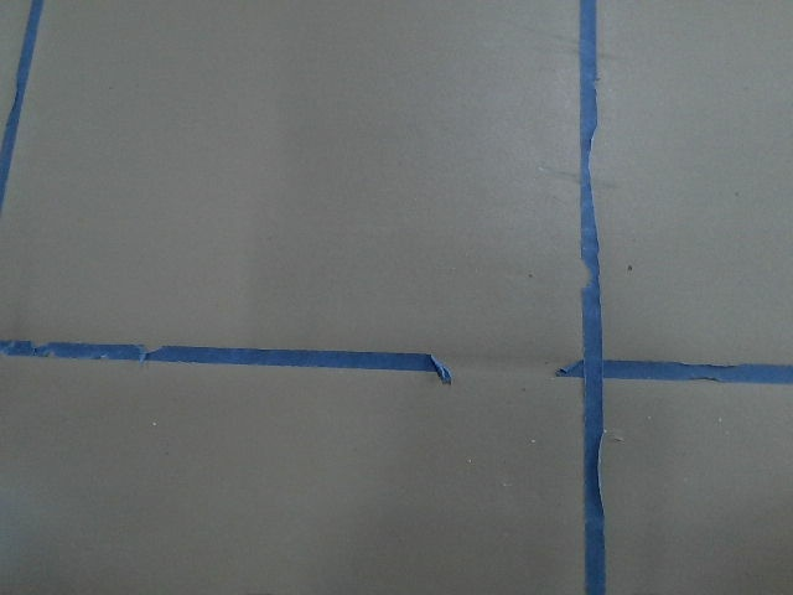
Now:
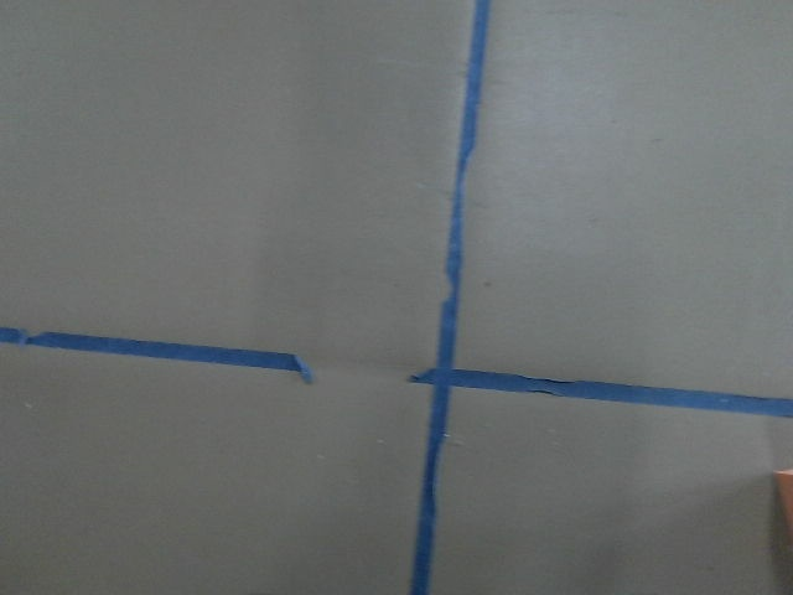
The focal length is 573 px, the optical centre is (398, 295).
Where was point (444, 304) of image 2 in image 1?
[585, 292]
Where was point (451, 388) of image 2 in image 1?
[604, 380]
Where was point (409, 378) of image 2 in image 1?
[556, 372]
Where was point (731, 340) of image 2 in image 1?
out of view
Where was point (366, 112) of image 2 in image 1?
[476, 99]
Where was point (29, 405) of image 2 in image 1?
[151, 428]
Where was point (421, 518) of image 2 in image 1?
[587, 521]
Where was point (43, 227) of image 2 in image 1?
[150, 243]
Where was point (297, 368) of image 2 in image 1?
[434, 368]
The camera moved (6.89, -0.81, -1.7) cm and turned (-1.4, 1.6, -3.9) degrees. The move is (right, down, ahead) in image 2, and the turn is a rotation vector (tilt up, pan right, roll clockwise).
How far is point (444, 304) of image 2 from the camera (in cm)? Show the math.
Same point in image 1: (585, 292)
Lens distortion: small
Corrected for the turn = (585, 292) rotated by (1.4, -1.6, 3.9) degrees = (568, 290)
Parallax in x = 568 - 444 = 124 px
Pixels from centre = 568 - 398 = 170 px
Depth = (focal length × move right - pixels from centre × move ahead) / parallax = (573 × 6.89 - 170 × (-1.7)) / 124 = (3947.97 - (-289)) / 124 = 4236.97 / 124 = 34.2 cm
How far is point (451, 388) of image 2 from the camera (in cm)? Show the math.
Same point in image 1: (604, 380)
Lens distortion: small
Corrected for the turn = (604, 380) rotated by (1.4, -1.6, 3.9) degrees = (580, 378)
Parallax in x = 580 - 451 = 129 px
Pixels from centre = 580 - 398 = 182 px
Depth = (focal length × move right - pixels from centre × move ahead) / parallax = (573 × 6.89 - 182 × (-1.7)) / 129 = (3947.97 - (-309.4)) / 129 = 4257.37 / 129 = 33.0 cm
